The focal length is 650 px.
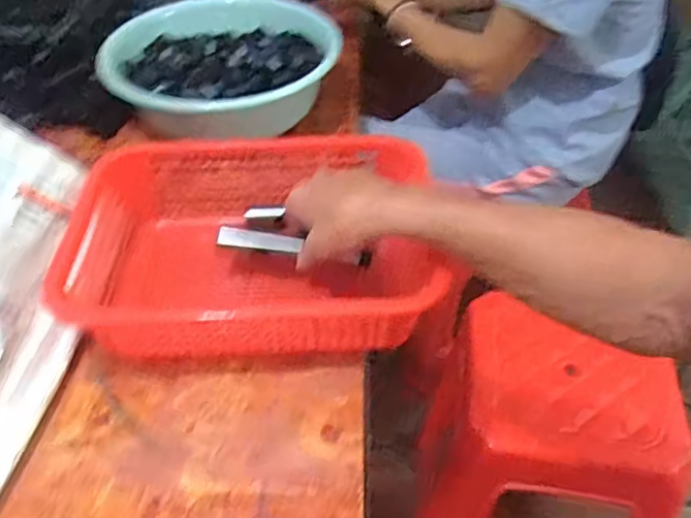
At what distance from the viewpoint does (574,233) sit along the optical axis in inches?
18.67

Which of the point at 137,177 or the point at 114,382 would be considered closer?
the point at 114,382

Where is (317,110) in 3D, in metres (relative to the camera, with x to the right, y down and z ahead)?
(-0.040, -0.213, 0.932)

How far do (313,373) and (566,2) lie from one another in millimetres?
555

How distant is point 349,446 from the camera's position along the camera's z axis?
52.4 cm

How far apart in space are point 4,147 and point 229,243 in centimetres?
23.1

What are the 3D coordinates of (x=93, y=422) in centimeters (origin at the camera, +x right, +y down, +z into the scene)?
(-21.2, 13.8, 54.5)

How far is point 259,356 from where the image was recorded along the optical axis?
0.589 meters

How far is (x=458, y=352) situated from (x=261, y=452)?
40.4 cm

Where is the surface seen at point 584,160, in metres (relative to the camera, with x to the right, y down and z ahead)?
(0.350, -0.145, 0.954)

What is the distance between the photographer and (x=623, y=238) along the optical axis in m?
0.463

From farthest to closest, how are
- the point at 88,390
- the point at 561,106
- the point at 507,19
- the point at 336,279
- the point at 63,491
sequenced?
the point at 561,106
the point at 507,19
the point at 336,279
the point at 88,390
the point at 63,491

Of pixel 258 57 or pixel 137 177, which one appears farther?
pixel 258 57

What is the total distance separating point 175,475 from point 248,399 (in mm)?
84

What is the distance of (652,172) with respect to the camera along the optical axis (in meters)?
1.647

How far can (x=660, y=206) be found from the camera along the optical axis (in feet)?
5.538

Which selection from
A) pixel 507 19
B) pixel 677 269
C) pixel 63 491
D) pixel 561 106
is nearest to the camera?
pixel 677 269

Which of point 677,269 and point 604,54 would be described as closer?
point 677,269

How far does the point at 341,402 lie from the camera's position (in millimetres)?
546

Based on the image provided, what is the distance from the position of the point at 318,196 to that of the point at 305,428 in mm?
196

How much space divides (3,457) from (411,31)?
0.772 metres

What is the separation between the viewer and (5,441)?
0.512m

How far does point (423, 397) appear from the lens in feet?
2.864
